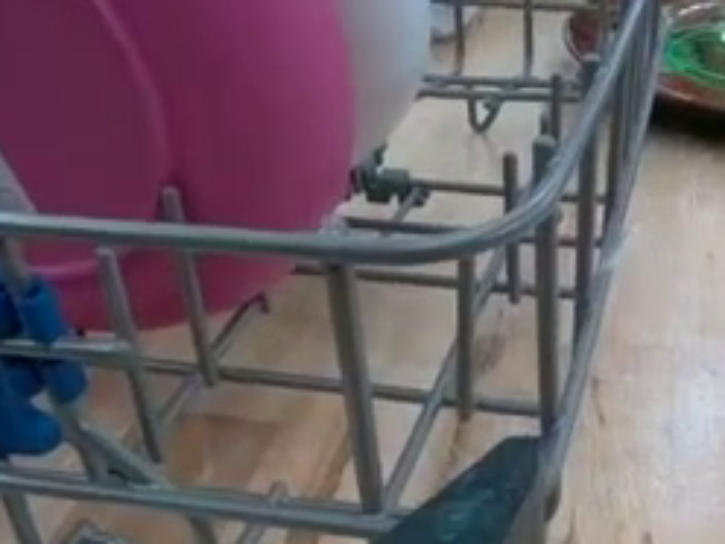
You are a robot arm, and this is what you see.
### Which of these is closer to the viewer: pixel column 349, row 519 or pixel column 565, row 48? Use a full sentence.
Between pixel column 349, row 519 and pixel column 565, row 48, the one that comes first in depth is pixel column 349, row 519.

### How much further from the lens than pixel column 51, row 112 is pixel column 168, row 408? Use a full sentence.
Pixel column 168, row 408 is farther from the camera than pixel column 51, row 112 by 6.1 centimetres.

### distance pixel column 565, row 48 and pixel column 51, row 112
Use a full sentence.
Pixel column 565, row 48 and pixel column 51, row 112 are 39.9 centimetres apart.

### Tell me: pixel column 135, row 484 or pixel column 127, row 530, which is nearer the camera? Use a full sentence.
In this photo, of pixel column 135, row 484 and pixel column 127, row 530, the one closer to the camera is pixel column 135, row 484.

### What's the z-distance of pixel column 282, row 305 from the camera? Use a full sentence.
The estimated depth of pixel column 282, row 305 from the camera is 35.3 centimetres.

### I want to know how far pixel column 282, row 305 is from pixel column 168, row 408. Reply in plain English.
Straight-line distance, pixel column 282, row 305 to pixel column 168, row 408: 7.2 centimetres.

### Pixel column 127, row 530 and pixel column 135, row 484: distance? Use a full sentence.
The direct distance between pixel column 127, row 530 and pixel column 135, row 484 works out to 6.3 centimetres.

